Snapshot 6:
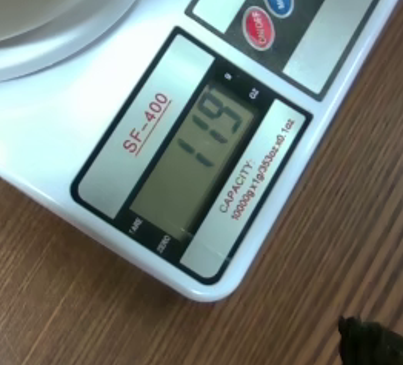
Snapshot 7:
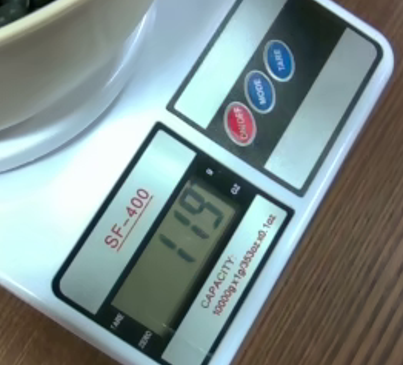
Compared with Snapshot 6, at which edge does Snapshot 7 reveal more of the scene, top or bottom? Top.
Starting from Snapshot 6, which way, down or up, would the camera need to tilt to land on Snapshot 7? Up.
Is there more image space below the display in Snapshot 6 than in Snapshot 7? Yes.
